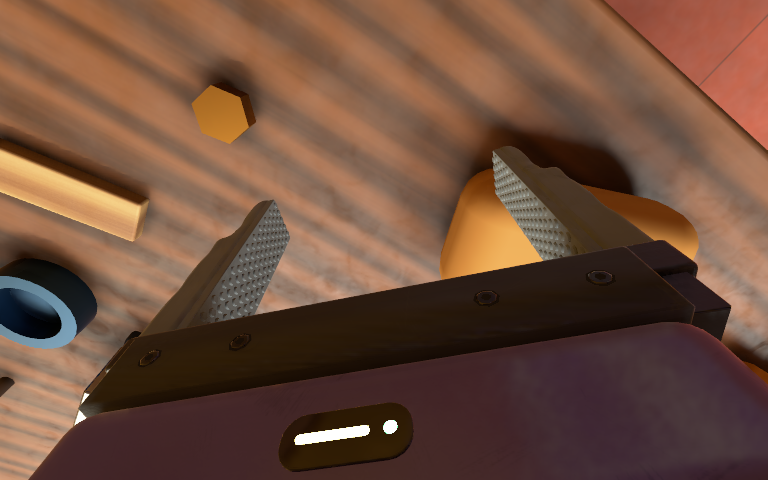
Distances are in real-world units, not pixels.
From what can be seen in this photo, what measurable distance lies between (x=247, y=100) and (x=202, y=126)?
1.81 inches

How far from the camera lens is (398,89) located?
0.326 meters

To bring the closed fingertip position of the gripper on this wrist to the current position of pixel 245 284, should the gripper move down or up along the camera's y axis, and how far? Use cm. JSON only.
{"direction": "down", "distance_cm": 4.0}

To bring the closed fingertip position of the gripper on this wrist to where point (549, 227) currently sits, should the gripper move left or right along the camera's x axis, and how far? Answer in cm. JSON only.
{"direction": "right", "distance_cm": 5.3}

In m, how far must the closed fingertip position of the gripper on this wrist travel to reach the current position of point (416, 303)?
0.118

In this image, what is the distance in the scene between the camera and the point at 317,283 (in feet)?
1.419

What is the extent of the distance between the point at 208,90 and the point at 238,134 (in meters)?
0.041

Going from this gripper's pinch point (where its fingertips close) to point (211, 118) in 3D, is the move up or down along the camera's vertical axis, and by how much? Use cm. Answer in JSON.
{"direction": "up", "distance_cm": 8.5}

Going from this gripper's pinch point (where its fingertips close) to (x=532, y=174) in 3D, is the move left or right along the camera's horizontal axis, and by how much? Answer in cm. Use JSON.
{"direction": "right", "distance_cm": 5.6}

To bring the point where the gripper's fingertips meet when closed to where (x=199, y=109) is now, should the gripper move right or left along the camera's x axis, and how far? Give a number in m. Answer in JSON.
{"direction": "left", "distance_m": 0.161}

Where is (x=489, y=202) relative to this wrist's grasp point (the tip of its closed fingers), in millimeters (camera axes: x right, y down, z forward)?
(88, -9, 115)

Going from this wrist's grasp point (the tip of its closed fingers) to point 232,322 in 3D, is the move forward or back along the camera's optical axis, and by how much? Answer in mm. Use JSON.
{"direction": "back", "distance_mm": 104}

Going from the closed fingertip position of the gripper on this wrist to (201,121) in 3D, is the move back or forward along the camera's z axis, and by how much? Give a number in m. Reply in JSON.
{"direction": "forward", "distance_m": 0.133}

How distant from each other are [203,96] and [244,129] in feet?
0.133

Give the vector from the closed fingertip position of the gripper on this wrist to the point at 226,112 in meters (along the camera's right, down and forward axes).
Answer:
(-0.138, -0.089, 0.130)

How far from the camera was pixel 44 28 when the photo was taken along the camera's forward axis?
301 mm

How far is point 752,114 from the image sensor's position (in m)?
1.109

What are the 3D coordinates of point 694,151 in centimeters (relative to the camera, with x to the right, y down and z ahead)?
(30.7, -8.8, 35.5)

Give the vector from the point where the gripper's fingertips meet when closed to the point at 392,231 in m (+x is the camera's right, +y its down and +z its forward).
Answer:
(0.009, 0.013, 0.214)

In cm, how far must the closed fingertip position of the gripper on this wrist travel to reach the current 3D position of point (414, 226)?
21.3
